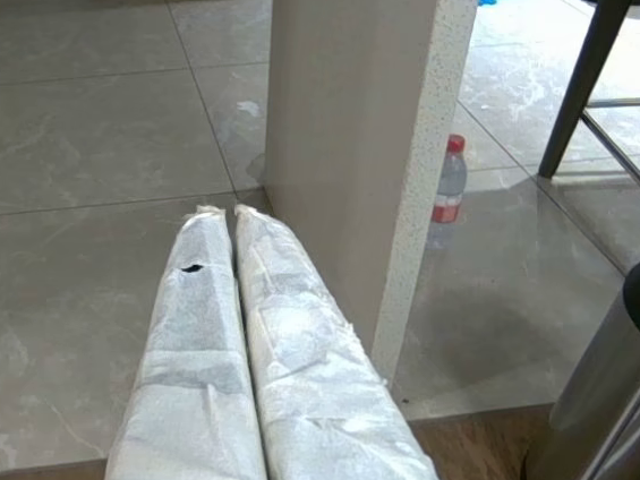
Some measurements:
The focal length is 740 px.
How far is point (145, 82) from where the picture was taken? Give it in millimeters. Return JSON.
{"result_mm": 1870}
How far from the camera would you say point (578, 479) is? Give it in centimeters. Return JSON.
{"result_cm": 88.7}
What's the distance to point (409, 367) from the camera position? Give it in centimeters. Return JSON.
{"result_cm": 114.3}
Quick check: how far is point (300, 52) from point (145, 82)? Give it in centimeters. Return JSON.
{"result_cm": 84.7}
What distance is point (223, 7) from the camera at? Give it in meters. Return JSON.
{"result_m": 2.311}
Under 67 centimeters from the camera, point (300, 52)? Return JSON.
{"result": false}
